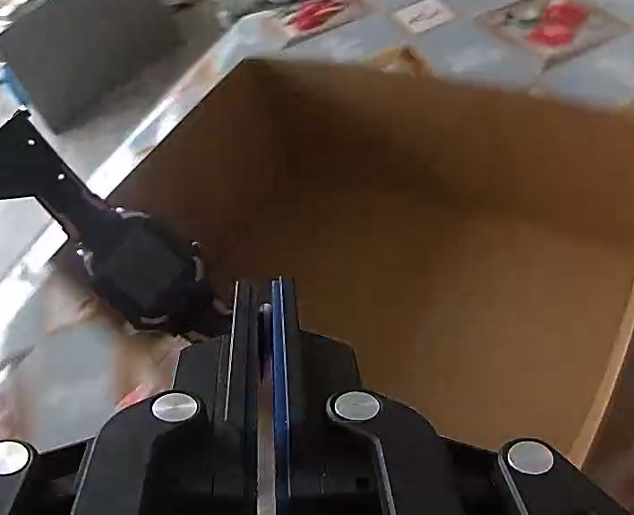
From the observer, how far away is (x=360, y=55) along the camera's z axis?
21.61 inches

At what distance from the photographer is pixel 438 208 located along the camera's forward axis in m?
0.394

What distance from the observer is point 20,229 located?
1.433 m

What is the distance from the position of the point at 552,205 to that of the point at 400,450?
0.306 metres

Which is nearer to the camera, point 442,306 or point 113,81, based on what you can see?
point 442,306

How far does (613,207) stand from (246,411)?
11.66 inches

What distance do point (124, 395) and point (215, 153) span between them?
0.187 metres

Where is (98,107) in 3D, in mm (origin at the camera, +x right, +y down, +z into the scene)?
(-726, -485, 1688)

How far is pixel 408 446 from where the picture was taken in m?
0.075

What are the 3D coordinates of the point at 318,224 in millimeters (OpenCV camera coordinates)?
(1, -25, 417)

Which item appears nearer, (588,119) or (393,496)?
(393,496)

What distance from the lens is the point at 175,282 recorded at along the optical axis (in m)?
0.203

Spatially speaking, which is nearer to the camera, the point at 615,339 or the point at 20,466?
the point at 20,466

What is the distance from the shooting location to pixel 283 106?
1.356 feet

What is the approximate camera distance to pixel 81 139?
1.598m

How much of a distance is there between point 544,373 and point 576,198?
0.110 meters

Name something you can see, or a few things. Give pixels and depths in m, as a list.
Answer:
- watch (151,275): 0.202 m

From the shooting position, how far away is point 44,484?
68 mm
